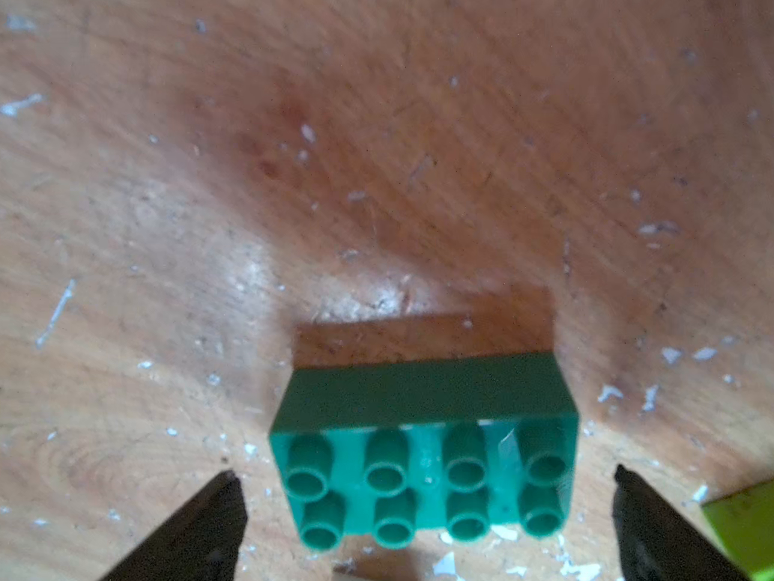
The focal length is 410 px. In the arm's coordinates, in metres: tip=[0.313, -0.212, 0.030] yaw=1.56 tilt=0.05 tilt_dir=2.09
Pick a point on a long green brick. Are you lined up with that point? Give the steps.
Long green brick: pixel (425, 444)
Spot straight below the gripper: (422, 491)
Error right in the picture ≈ 0.001 m
Error up in the picture ≈ 0.018 m
Picture right, in the arm's axes = (cos(yaw), sin(yaw)) = (cos(1.56), sin(1.56)) = (0.011, 1.000)
Picture up, in the arm's axes = (-sin(yaw), cos(yaw)) = (-1.000, 0.011)
Move = error right × picture right + error up × picture up = 0.001 × (0.011, 1.000) + 0.018 × (-1.000, 0.011) = (-0.018, 0.001) m
New position = tip + move = (0.313, -0.212) + (-0.018, 0.001) = (0.295, -0.211) m
Length of the move = √((-0.018)² + 0.001²) = 0.018 m
Lined up (within 0.02 m)? 0.018 < 0.02, so yes
